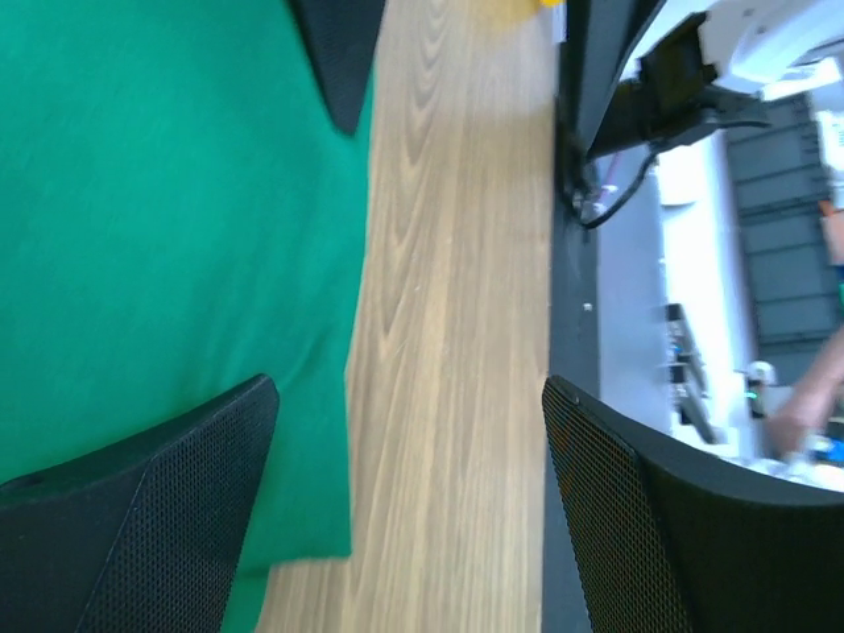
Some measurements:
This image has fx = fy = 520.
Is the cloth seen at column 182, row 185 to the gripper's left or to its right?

From what I can see, left.

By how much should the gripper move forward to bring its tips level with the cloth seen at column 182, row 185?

The cloth seen at column 182, row 185: 3.5 centimetres.

